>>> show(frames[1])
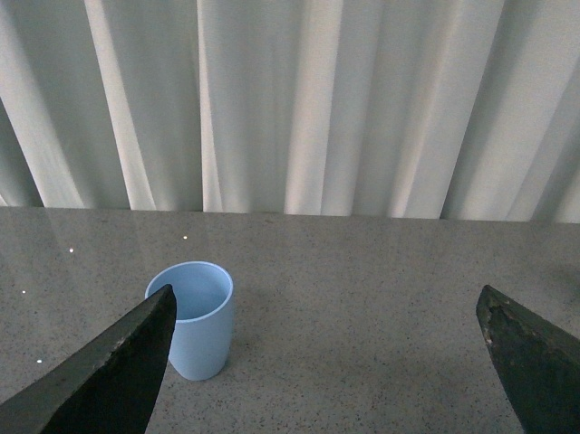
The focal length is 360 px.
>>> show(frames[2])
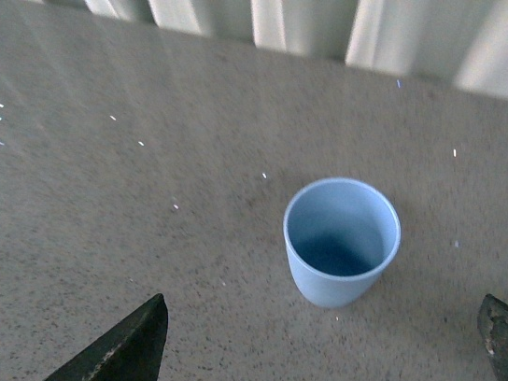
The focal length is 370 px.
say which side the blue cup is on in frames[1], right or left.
Left.
